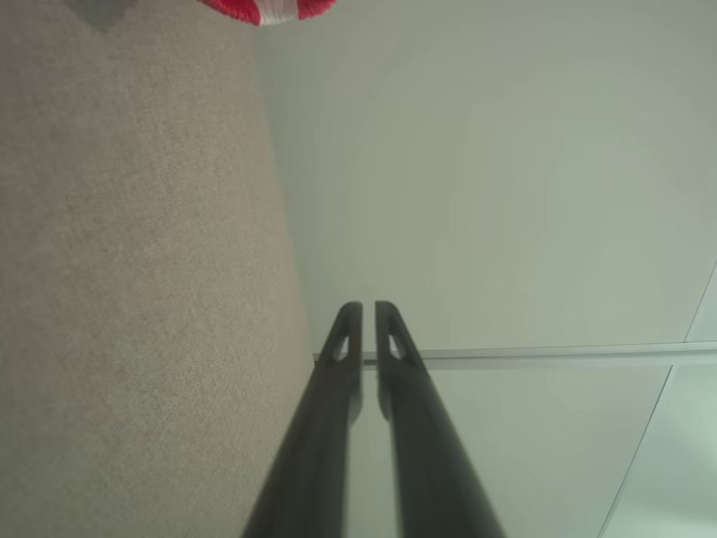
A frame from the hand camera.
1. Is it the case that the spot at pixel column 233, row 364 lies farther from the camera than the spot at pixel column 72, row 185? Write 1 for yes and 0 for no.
1
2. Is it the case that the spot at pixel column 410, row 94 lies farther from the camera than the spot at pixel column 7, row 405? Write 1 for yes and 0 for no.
1
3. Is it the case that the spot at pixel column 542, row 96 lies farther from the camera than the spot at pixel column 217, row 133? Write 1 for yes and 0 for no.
1
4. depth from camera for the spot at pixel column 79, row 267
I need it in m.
The estimated depth of the spot at pixel column 79, row 267 from the camera is 0.159m.
